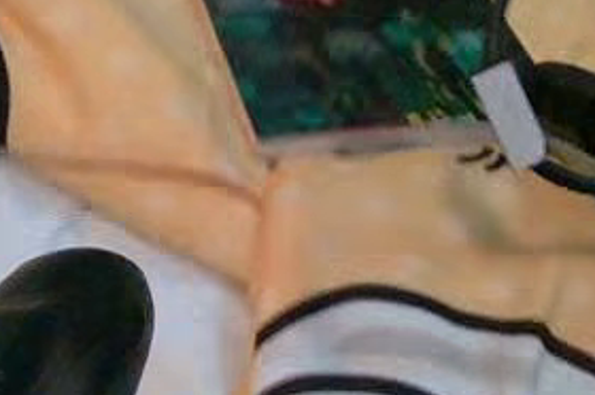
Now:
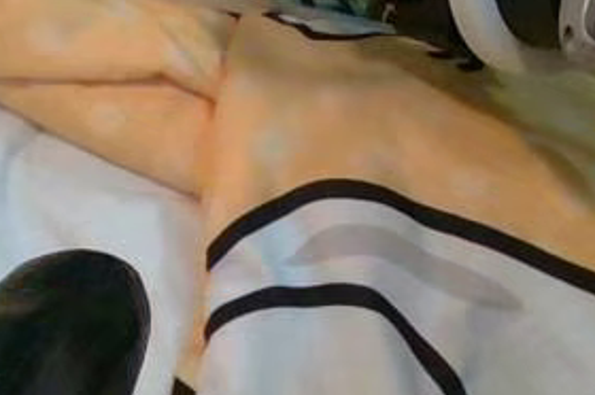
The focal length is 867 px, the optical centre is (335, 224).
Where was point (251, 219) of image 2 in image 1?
[301, 309]
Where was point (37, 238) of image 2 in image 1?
hidden
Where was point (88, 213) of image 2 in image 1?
hidden
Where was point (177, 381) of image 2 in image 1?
out of view
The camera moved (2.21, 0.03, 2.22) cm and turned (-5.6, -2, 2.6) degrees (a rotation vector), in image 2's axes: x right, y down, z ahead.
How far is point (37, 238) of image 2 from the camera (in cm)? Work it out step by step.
Match in image 1: hidden, so can't triangulate
Estimated depth ≈ 26.5 cm
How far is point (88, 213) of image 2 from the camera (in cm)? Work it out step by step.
Match in image 1: hidden, so can't triangulate
Estimated depth ≈ 27.2 cm
